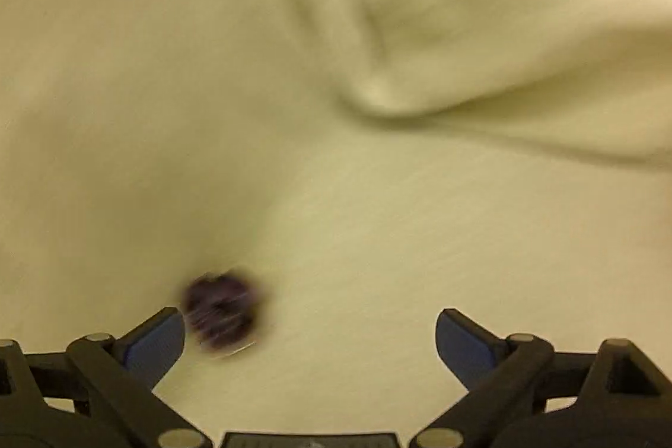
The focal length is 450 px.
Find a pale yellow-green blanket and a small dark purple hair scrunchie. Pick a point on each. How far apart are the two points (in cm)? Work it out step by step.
Pale yellow-green blanket: pixel (86, 97), depth ~ 21.5 cm
Small dark purple hair scrunchie: pixel (223, 312), depth ~ 28.8 cm
Offset in the image plane ~ 14.5 cm
Depth offset = 28.8 - 21.5 = 7.3 cm
Straight-line distance = sqrt(offset in the image plane**2 + depth offset**2) = sqrt(14.5**2 + 7.3**2) = 16.2 cm
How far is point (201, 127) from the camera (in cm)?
30.4
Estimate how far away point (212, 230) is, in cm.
32.5
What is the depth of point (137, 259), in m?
0.26
